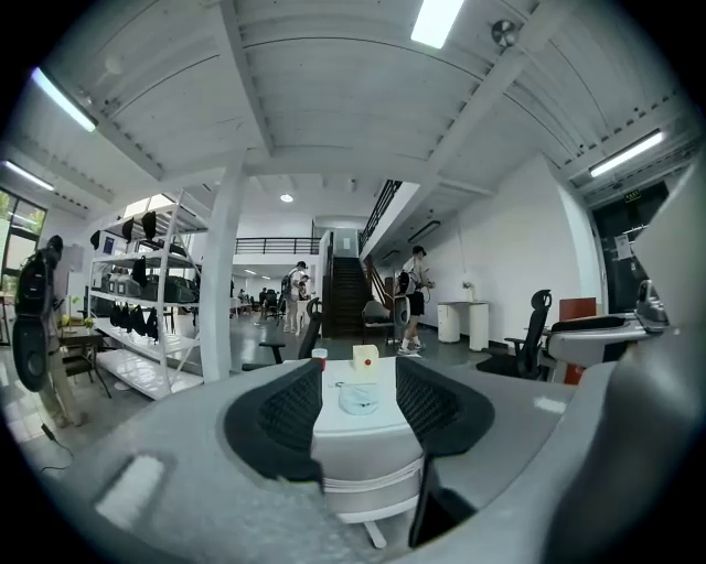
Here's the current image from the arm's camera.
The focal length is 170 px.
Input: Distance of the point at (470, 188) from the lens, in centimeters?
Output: 192.8 centimeters
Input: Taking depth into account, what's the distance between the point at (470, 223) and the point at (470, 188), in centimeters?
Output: 85.0 centimeters
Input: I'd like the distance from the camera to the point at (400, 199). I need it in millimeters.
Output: 2665 millimeters
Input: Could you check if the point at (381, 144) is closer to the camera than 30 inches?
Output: No
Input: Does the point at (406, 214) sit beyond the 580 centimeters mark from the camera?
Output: No
